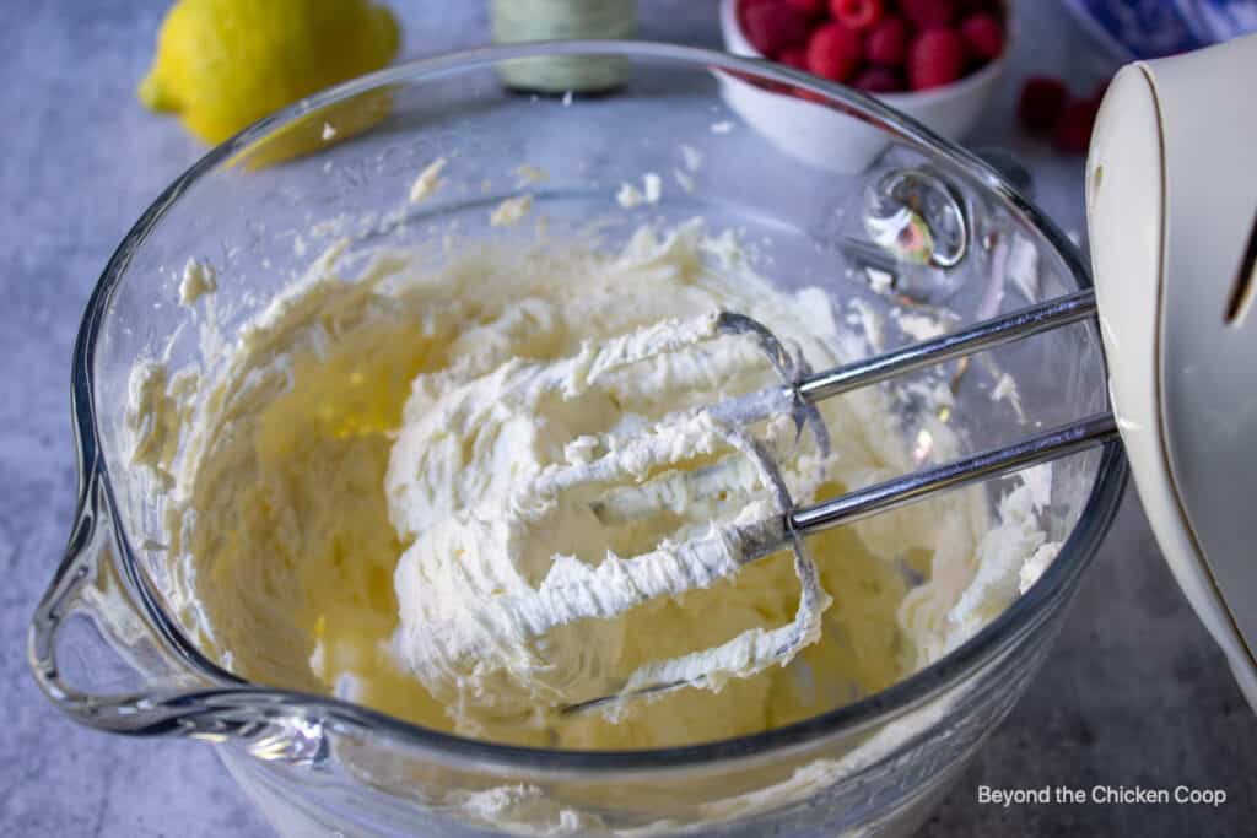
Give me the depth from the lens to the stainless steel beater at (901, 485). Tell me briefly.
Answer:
34.4 centimeters or so.
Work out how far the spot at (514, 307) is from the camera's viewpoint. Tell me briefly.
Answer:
47.4 centimeters from the camera.
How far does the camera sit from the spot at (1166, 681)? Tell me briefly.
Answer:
Its depth is about 44.8 centimeters.
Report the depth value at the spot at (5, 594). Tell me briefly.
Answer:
Approximately 47.0 centimeters.
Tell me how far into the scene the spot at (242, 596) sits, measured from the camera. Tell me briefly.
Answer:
41.3 centimeters, roughly.
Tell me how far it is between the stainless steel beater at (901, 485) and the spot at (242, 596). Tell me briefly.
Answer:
They're about 15.7 centimeters apart.
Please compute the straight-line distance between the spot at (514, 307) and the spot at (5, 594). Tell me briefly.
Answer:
Estimated: 15.1 centimeters.
